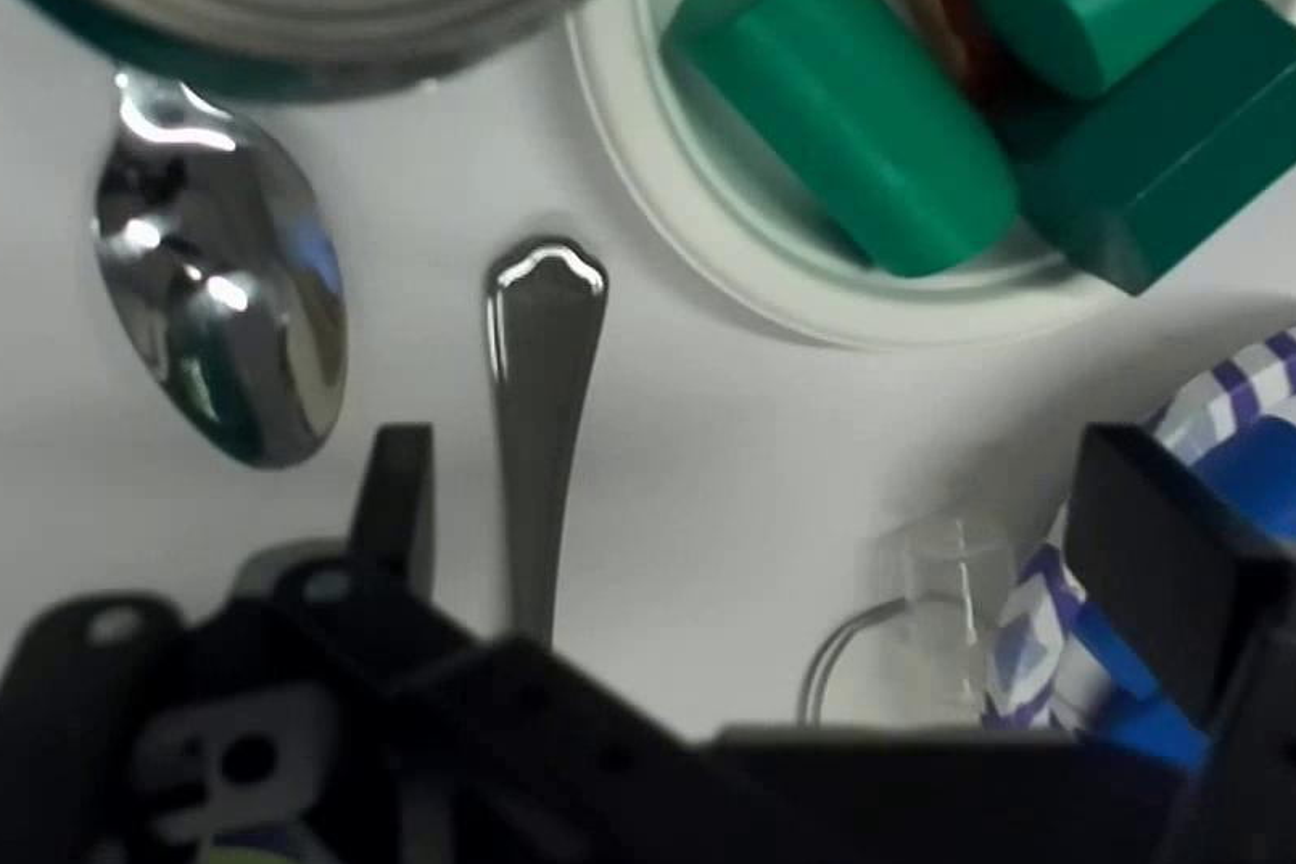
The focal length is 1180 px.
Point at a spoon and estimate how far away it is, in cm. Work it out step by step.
Location: (222, 300)
Edge pixels: (115, 309), (322, 221)
Apparent span = √((322 − 115)² + (309 − 221)²) = 225 px
True span ≈ 3.8 cm
Distance = focal length × true span ÷ apparent span = 1180 × 3.8 ÷ 225 = 19.9 cm
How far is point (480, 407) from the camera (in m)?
0.230
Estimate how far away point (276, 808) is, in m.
0.116
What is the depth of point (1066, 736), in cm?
9.9
